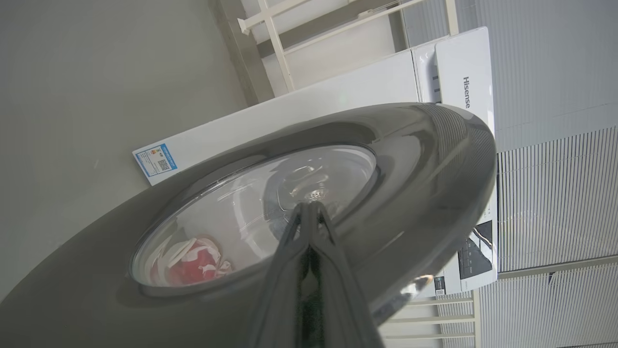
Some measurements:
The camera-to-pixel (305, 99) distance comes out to 14.3 in.
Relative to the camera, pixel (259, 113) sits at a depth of 14.7 in.
